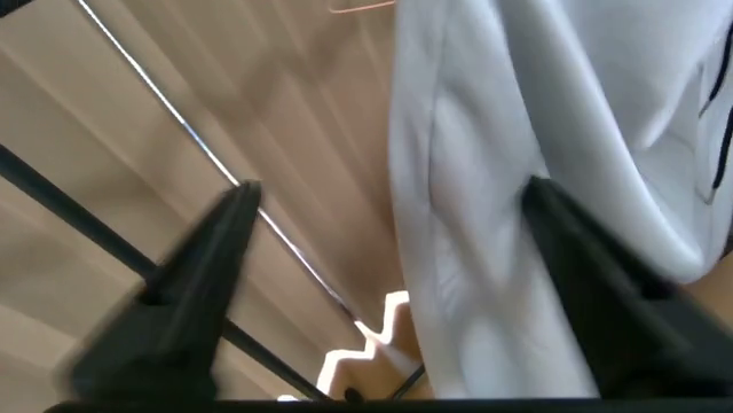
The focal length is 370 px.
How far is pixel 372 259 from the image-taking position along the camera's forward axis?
101.8cm

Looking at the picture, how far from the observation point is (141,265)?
39.4 centimetres

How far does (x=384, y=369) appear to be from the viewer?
1.118 metres

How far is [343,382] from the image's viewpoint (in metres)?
1.067

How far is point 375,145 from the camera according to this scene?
0.887 metres
